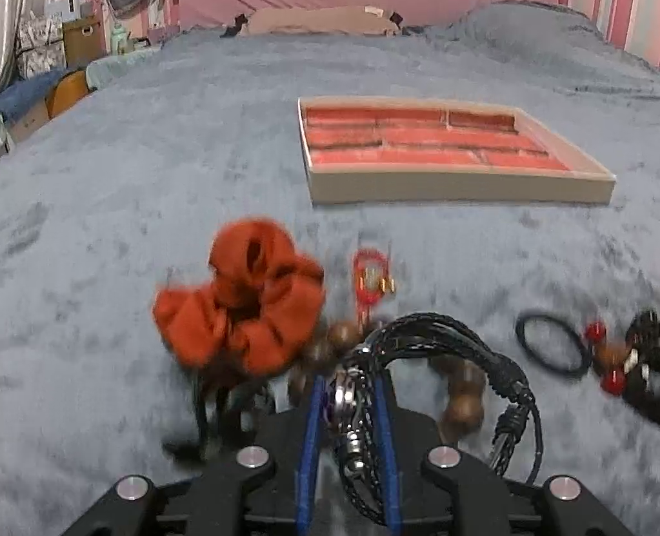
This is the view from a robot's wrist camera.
- camera depth of the beige tray at (x=458, y=189) (cm): 33.6
- the small red charm at (x=371, y=277) distance to camera (cm): 26.3
- the orange scrunchie at (x=242, y=306) depth estimate (cm): 21.2
- camera range to the surface at (x=168, y=178) (cm): 38.1
- Euclidean the small red charm at (x=371, y=277)–the surface at (x=168, y=178) (cm): 24.8
- distance from camera to the surface at (x=524, y=476) (cm): 15.0
